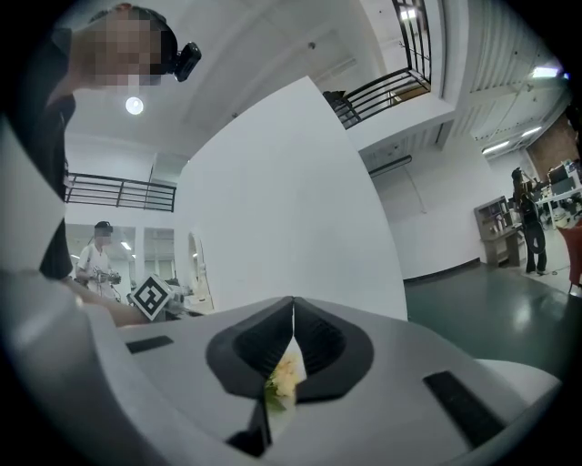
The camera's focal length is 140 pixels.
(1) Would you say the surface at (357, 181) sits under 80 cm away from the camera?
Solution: yes
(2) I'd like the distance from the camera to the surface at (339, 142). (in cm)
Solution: Close to 44.7 cm.
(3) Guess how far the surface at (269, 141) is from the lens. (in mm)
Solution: The depth is 684 mm.
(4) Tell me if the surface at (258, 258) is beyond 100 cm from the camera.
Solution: no
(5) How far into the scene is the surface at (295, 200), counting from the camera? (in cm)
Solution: About 55.5 cm.
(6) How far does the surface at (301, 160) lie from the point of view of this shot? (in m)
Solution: The surface at (301, 160) sits about 0.546 m away.
